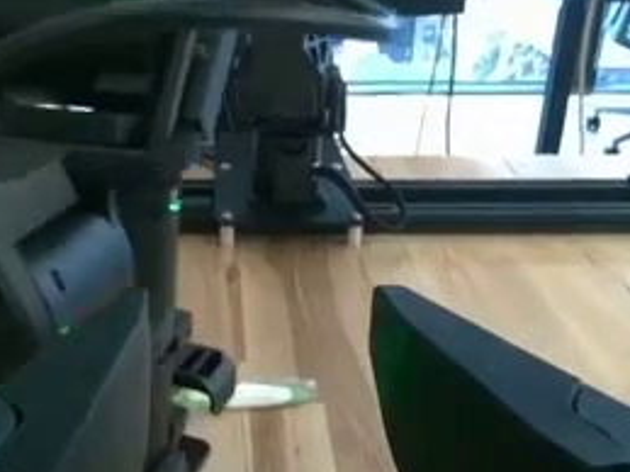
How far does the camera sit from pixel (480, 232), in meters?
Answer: That's 0.696 m.
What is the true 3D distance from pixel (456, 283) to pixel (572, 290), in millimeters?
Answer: It comes to 84 mm.
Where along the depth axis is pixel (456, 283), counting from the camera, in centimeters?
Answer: Looks like 61.9 cm.
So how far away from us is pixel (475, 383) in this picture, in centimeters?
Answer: It's roughly 7.9 cm from the lens.
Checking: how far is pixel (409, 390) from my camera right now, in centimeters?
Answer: Roughly 9.5 cm.
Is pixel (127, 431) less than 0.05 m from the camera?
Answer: No.
